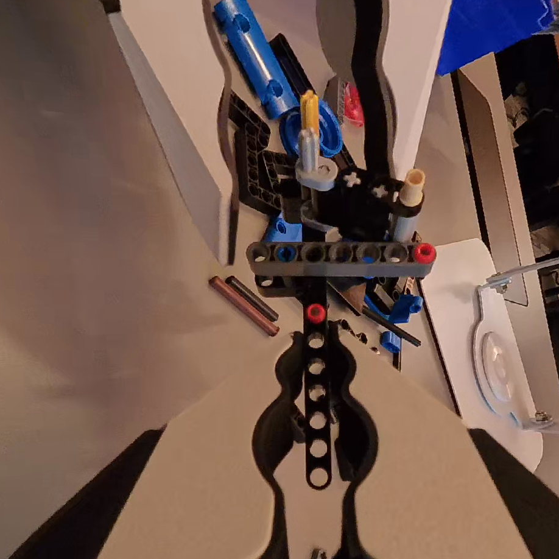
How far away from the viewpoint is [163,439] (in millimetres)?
89

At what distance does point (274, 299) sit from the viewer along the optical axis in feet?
0.810

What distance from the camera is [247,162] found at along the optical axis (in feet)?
0.825

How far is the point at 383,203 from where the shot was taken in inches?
5.38

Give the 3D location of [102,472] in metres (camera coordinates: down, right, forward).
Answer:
(0.034, -0.030, 0.081)

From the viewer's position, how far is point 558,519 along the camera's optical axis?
2.64 inches

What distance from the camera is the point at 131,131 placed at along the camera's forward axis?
218 mm

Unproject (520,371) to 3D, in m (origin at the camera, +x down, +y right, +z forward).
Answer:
(0.092, 0.239, 0.461)

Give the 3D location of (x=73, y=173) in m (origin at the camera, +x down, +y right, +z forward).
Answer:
(-0.034, -0.072, 0.192)

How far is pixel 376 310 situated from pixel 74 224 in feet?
0.603

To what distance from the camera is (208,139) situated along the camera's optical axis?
0.443 ft

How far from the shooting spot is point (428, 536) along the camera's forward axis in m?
0.066

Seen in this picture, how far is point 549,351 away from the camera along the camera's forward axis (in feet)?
1.868
